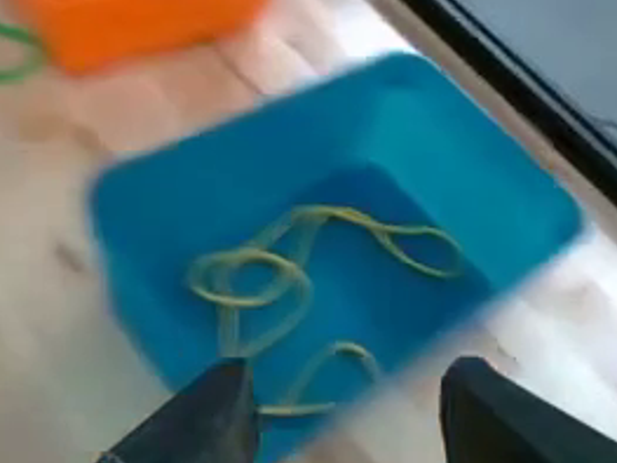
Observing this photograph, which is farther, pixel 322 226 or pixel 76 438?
pixel 322 226

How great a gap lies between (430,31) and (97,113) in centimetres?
22.1

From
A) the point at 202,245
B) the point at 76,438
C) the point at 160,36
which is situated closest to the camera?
the point at 76,438

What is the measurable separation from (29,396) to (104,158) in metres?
0.13

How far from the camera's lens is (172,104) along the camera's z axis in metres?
0.41

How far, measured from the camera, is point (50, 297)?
1.075 ft

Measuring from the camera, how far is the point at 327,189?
15.45 inches

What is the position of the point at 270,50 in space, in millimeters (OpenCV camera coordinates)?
(-22, -105, 451)

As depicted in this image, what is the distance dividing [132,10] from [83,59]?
0.124 ft

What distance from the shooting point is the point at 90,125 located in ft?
1.28

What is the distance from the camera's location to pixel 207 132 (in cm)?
31.6

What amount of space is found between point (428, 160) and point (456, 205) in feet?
0.09

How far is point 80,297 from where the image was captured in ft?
1.09

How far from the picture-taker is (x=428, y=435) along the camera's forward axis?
328mm

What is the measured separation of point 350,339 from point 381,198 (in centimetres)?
8.6

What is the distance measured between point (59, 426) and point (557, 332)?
236mm

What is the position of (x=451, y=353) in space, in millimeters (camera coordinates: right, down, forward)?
(66, 57, 355)

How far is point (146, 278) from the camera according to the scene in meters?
0.34

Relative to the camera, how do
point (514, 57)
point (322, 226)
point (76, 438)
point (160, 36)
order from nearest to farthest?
point (76, 438) → point (322, 226) → point (160, 36) → point (514, 57)

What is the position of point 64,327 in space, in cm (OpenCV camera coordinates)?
(-10.4, 4.1, 32.1)

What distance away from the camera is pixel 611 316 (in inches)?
15.35
